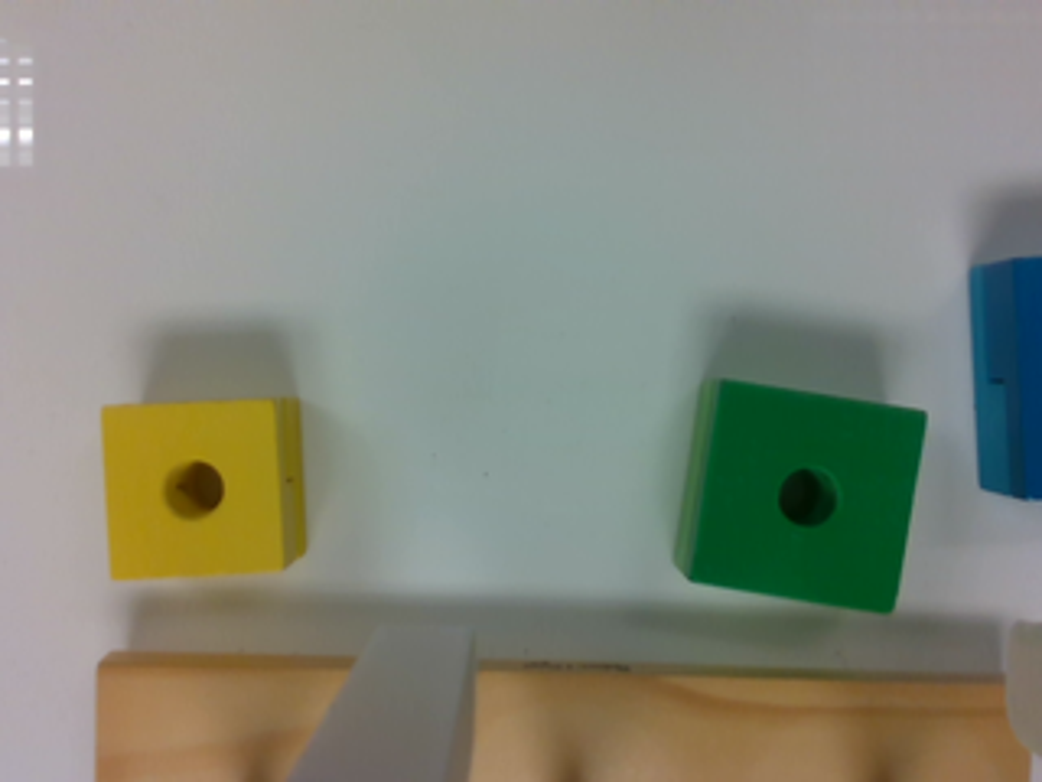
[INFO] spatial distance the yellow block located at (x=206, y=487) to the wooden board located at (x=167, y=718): 67 mm.
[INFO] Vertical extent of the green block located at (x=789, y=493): 30 mm.
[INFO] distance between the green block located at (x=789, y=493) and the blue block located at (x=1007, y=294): 83 mm.
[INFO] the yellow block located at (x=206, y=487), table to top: 27 mm.
